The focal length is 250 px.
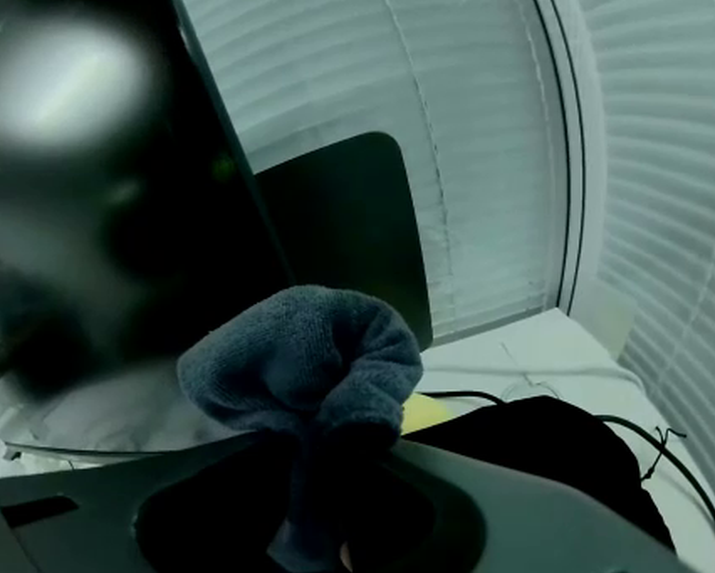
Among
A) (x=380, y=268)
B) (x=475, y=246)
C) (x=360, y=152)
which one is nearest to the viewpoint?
(x=360, y=152)

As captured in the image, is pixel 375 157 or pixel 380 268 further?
pixel 380 268

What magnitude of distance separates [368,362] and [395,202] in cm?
16.9

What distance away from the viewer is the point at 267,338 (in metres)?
0.090

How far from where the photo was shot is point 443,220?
286mm

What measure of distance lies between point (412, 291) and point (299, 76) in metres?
0.243

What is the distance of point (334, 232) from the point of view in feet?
0.741

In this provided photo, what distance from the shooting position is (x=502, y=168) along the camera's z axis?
261 millimetres

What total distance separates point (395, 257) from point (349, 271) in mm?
46

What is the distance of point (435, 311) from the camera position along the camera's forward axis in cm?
33.9

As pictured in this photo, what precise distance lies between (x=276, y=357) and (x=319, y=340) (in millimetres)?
18

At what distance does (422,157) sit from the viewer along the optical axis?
25.3cm

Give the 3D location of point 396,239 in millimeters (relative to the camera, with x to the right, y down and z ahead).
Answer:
(37, -44, 239)

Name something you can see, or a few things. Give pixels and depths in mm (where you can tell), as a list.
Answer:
- bunched cloth (307,358): 90 mm
- black bag (564,459)
- monitor screen (42,212)

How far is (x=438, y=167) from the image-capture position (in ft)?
0.850

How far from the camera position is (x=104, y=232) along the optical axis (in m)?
0.076

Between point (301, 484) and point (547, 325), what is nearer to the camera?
point (301, 484)

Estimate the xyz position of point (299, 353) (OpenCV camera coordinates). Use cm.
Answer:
(-2.1, 2.5, 9.0)
